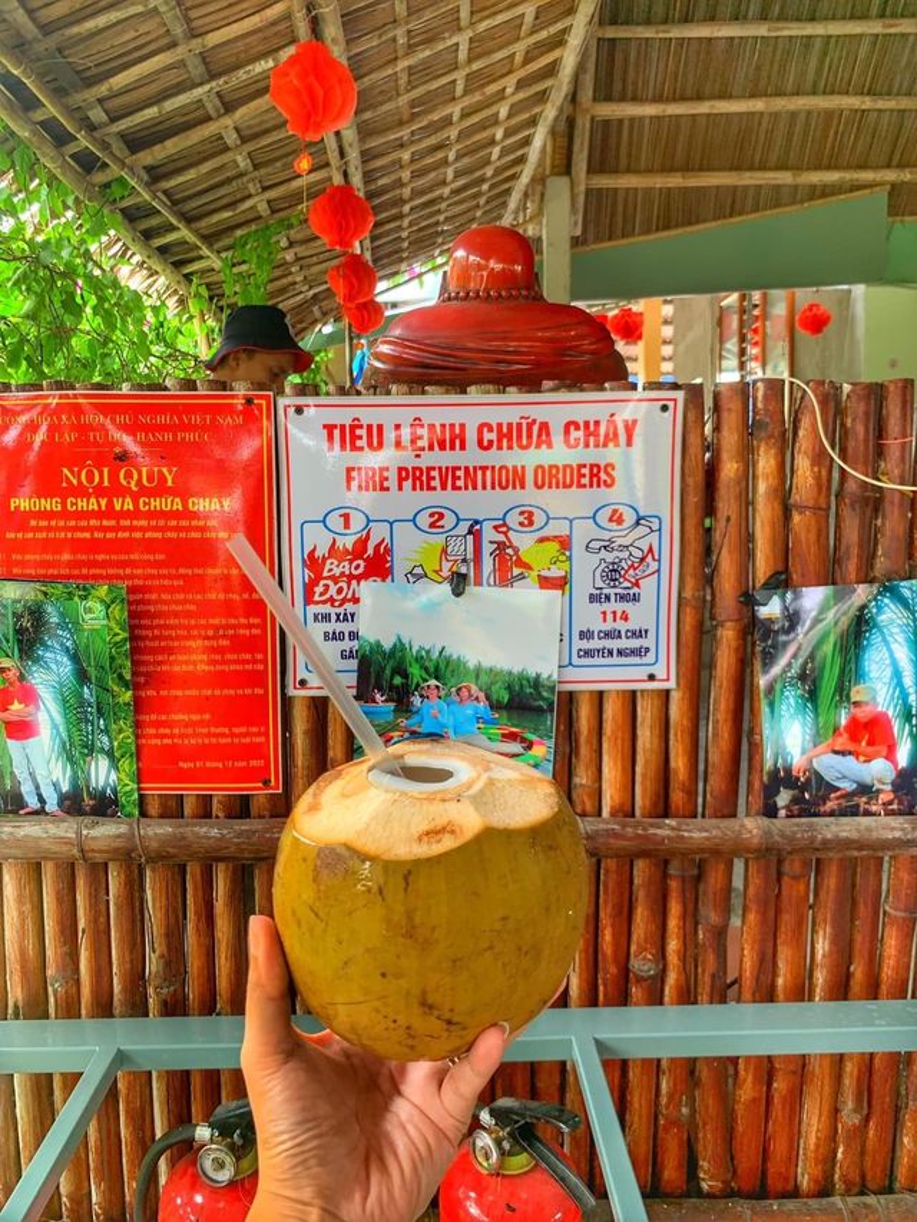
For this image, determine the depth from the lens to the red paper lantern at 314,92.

about 7.9 feet

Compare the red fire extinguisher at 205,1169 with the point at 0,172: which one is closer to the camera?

the red fire extinguisher at 205,1169

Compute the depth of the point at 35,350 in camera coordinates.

about 8.5 feet

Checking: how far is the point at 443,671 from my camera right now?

about 4.9 feet

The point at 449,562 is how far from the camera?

about 4.9 feet

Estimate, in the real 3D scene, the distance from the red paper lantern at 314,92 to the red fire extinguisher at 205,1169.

about 7.3 feet

